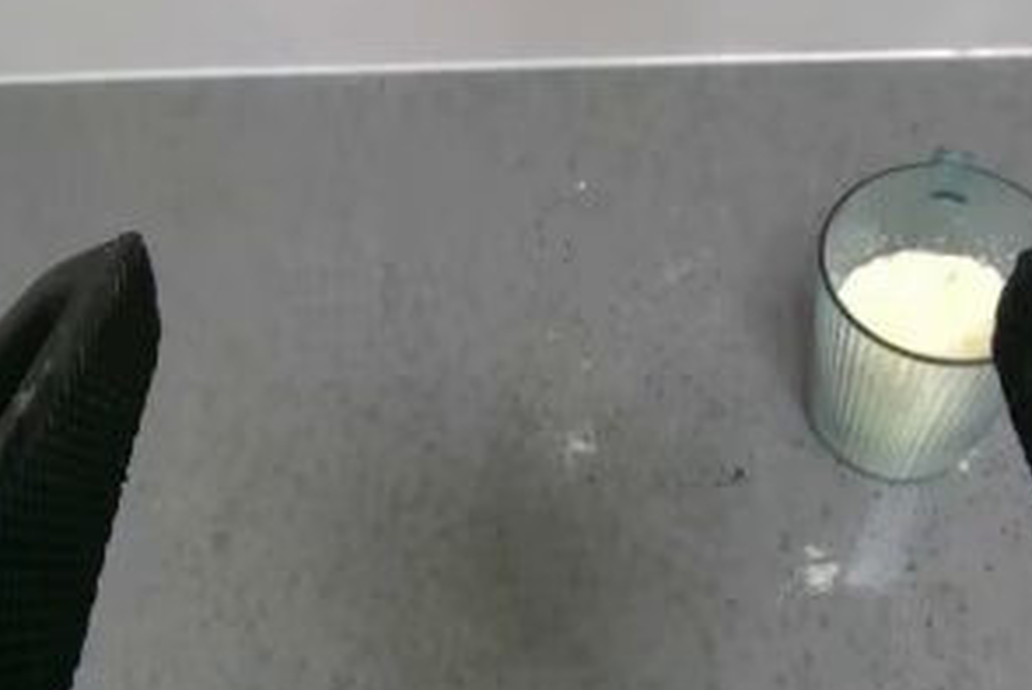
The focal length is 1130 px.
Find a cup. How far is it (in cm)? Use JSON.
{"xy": [914, 369], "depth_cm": 38.2}
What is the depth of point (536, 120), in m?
0.59
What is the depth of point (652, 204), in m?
0.55
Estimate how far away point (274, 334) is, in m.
0.54
